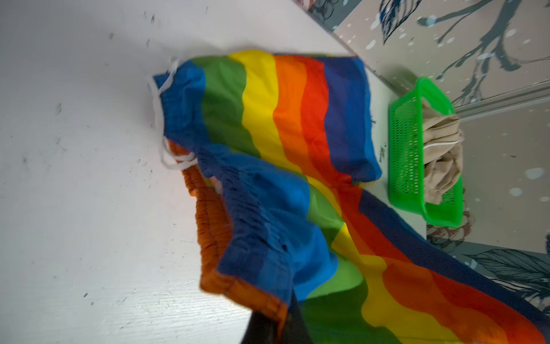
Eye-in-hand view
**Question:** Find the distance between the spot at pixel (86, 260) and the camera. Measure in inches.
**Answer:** 8.6

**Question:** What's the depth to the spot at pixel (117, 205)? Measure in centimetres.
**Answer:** 23.6

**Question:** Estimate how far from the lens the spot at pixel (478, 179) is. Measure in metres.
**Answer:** 0.634

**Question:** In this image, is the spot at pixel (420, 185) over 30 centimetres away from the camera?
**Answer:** Yep.

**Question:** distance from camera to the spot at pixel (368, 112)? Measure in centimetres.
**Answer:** 47.3

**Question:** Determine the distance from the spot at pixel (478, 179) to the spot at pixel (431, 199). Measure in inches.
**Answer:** 8.6

